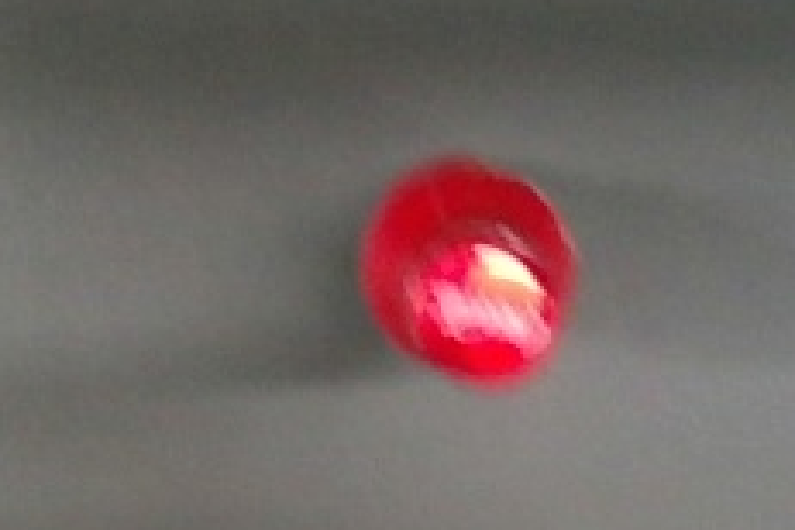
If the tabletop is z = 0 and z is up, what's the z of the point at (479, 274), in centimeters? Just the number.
16.3
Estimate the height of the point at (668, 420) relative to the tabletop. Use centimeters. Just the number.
0.0
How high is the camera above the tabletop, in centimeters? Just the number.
42.7
